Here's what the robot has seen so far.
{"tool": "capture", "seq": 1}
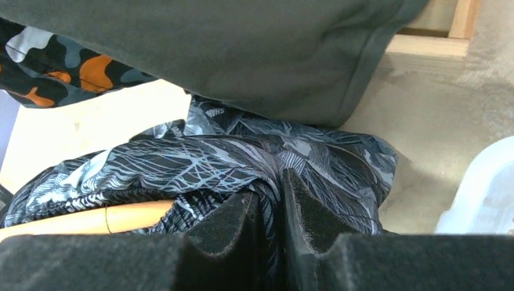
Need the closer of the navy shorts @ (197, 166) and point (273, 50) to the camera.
The navy shorts @ (197, 166)
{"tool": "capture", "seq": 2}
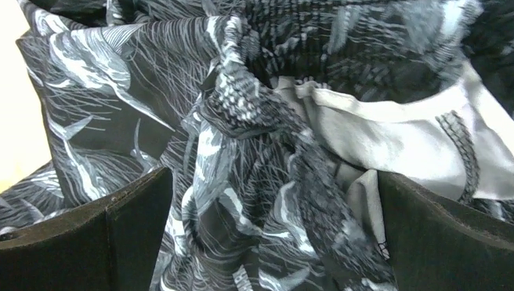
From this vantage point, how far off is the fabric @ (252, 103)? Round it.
6 inches
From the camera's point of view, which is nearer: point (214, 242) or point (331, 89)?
Point (331, 89)
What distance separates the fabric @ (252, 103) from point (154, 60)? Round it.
3 inches
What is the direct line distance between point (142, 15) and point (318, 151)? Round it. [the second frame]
6 inches
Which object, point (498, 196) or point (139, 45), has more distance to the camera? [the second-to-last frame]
Point (498, 196)
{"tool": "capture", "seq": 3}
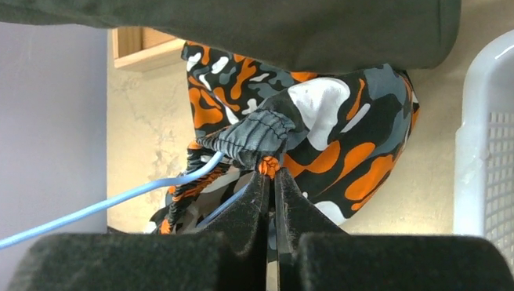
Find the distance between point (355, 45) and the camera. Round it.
10 inches
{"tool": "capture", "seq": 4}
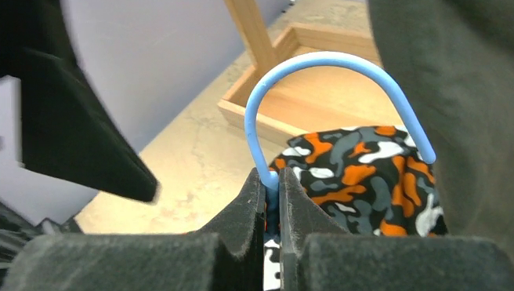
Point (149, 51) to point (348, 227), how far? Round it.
20 inches
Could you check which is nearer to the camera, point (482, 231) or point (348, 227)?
Point (482, 231)
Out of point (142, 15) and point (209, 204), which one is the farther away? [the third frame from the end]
Point (142, 15)
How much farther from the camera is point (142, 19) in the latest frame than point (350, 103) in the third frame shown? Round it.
17 inches
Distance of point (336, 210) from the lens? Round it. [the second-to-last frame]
9 inches
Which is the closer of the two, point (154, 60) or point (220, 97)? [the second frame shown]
Point (220, 97)
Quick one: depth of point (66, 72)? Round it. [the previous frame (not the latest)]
28 inches
